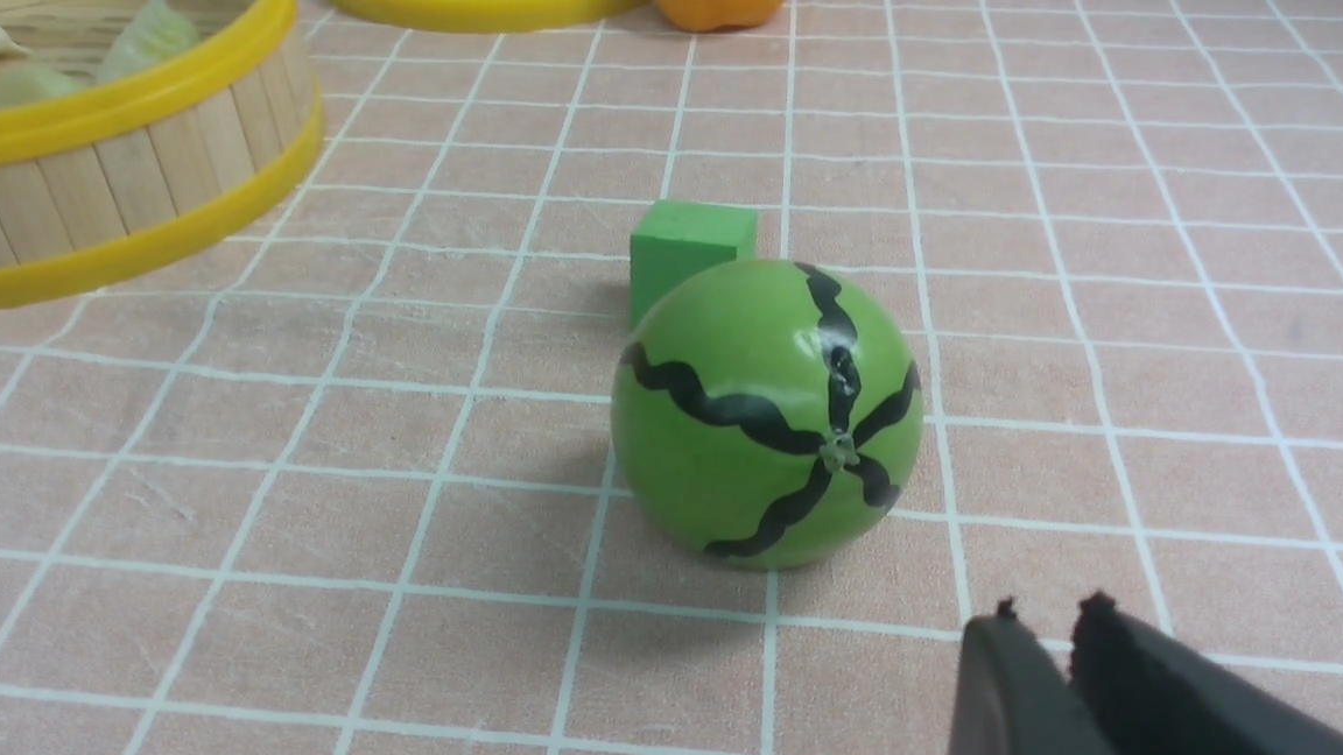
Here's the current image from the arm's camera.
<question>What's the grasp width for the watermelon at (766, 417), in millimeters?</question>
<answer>76 millimeters</answer>
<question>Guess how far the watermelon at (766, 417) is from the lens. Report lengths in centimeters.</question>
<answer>23.8 centimeters</answer>
